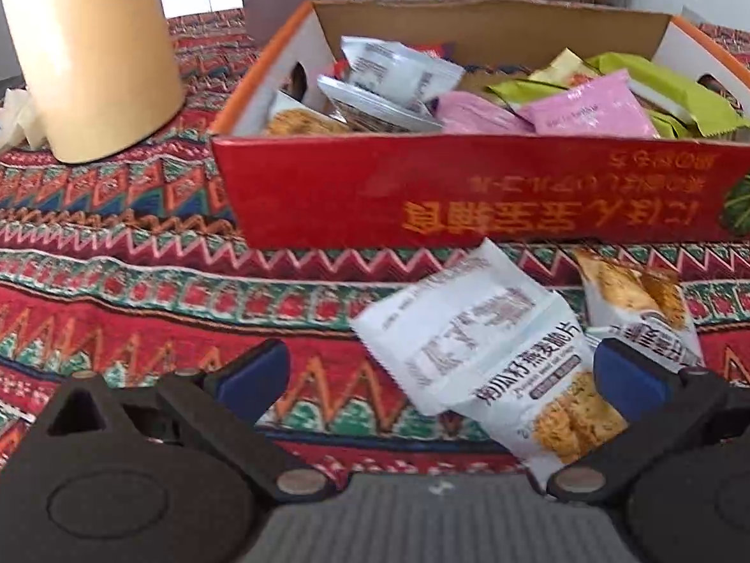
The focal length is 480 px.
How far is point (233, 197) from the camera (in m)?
0.213
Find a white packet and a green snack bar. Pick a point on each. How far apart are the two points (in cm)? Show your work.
White packet: pixel (393, 71), depth ≈ 23.7 cm
Green snack bar: pixel (709, 112), depth ≈ 26.0 cm
Difference across the image ≈ 19.3 cm
Depth difference = 26.0 - 23.7 = 2.3 cm
Straight-line distance = √(difference across the image² + depth difference²) = √(19.3² + 2.3²) = 19.4 cm
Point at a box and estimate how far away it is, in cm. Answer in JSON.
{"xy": [354, 189], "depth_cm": 21.2}
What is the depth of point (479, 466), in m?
0.158
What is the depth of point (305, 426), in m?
0.169
